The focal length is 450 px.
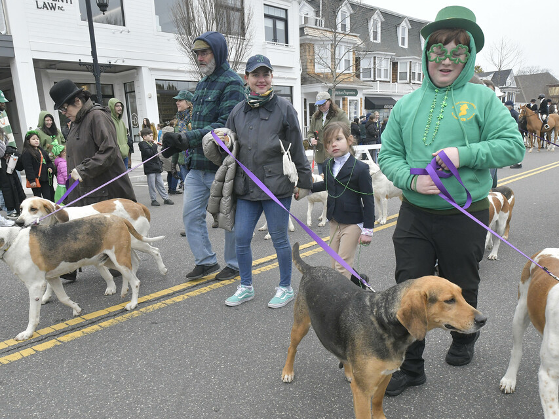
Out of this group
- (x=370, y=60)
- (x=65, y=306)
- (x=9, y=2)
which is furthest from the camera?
(x=370, y=60)

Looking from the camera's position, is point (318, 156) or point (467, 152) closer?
point (467, 152)

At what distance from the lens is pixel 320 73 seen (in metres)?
33.1

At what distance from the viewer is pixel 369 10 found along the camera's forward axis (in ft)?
126

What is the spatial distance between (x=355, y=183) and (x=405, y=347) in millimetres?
2131

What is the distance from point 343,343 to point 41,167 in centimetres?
725

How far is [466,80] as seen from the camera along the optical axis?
2854 millimetres

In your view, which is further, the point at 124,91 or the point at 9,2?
the point at 124,91

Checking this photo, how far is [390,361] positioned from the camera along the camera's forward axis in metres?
2.30

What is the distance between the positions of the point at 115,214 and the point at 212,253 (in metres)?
1.24

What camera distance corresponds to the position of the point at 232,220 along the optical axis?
4504mm

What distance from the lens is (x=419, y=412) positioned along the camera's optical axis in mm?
2780

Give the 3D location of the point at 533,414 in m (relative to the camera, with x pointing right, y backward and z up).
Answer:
(1.59, -2.75, -1.29)

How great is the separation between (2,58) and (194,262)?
49.3 ft

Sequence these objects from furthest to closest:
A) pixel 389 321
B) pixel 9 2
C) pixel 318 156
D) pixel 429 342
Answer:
pixel 9 2, pixel 318 156, pixel 429 342, pixel 389 321

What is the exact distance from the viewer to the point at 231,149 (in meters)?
4.36

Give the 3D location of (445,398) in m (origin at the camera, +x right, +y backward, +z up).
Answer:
(1.11, -2.92, -1.27)

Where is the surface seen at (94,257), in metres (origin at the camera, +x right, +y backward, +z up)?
(-1.90, -4.44, -0.50)

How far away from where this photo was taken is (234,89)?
4802mm

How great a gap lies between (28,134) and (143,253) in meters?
3.64

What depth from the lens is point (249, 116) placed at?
14.1 feet

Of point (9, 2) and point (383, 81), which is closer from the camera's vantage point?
point (9, 2)

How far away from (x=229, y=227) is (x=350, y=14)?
33.9 meters
